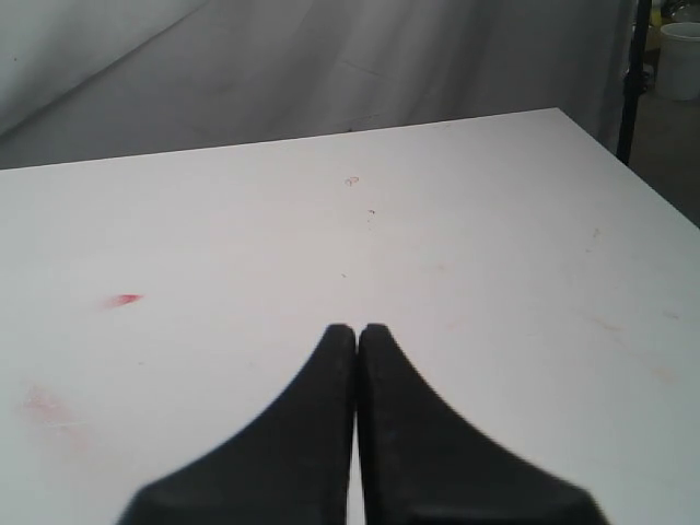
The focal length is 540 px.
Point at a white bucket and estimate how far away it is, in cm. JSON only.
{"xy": [678, 45], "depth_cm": 231.7}
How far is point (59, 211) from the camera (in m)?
0.566
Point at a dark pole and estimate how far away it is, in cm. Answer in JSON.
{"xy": [633, 77], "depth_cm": 91.0}
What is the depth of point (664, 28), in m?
2.476
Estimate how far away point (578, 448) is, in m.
0.296
